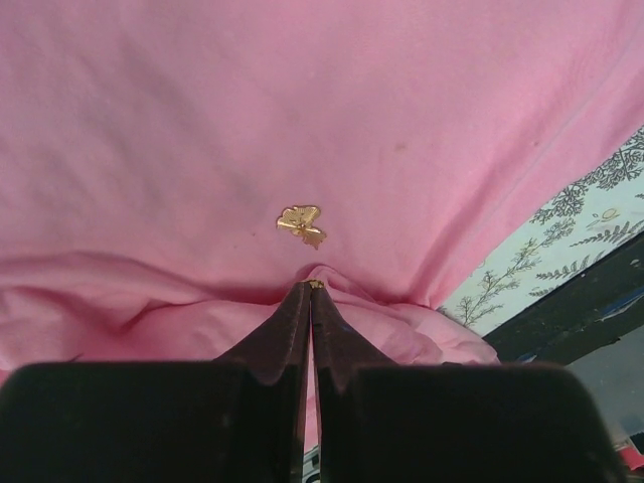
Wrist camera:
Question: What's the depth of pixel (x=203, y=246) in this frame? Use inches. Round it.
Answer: Its depth is about 8 inches.

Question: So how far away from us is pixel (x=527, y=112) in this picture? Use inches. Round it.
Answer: 7 inches.

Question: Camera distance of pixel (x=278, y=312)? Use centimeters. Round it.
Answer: Roughly 11 centimeters from the viewpoint.

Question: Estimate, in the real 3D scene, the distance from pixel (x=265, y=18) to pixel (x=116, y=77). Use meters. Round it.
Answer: Around 0.06 meters, point to point.

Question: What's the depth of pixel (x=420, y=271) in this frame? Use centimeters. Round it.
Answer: The depth is 23 centimeters.

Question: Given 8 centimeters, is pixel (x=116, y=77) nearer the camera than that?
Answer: no

